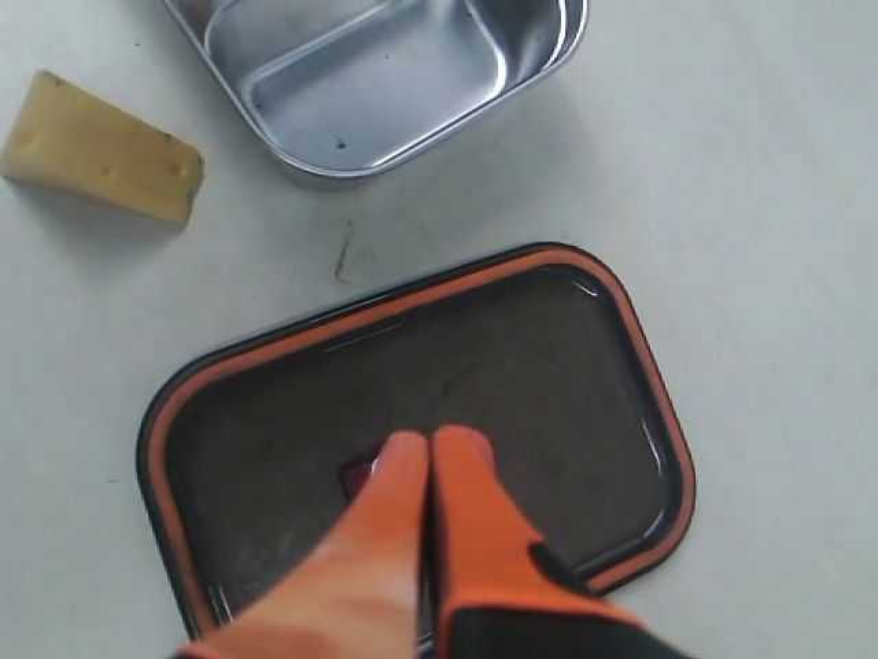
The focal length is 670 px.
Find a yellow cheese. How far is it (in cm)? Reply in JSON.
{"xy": [74, 143], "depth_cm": 25.2}
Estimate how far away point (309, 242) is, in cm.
29.6
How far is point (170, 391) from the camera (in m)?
0.27
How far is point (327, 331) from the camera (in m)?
0.29
